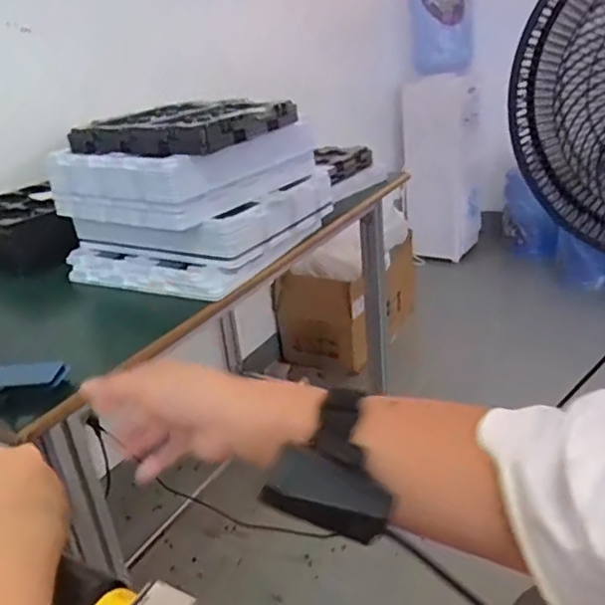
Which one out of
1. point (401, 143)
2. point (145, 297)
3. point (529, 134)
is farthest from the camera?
point (401, 143)

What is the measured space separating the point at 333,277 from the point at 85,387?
149.2 centimetres

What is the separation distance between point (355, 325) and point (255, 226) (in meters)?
0.959

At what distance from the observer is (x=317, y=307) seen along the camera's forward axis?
6.319ft

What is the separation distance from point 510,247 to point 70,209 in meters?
2.097

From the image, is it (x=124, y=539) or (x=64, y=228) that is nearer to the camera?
(x=64, y=228)

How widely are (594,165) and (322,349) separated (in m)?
1.394

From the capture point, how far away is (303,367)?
211.0 centimetres

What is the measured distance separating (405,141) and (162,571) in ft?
5.579

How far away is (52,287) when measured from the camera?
975 mm

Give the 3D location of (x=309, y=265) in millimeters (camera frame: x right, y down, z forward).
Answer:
(24, -118, 1896)

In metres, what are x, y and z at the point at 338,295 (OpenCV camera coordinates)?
(0.115, -0.024, 1.898)

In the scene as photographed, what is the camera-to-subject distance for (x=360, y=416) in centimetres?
36.3

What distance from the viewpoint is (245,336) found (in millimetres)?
2169

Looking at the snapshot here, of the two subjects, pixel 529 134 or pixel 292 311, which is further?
pixel 292 311

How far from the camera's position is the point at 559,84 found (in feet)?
2.031

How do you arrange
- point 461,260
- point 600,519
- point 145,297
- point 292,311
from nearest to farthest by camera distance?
point 600,519 < point 145,297 < point 292,311 < point 461,260

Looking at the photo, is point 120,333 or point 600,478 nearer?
point 600,478

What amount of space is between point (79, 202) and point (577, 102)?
674 millimetres

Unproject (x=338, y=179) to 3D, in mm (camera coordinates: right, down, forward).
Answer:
(71, -241, 1177)

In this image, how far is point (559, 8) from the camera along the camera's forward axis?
1.603ft

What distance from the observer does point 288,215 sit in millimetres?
906

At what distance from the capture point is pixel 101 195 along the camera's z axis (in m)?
0.846
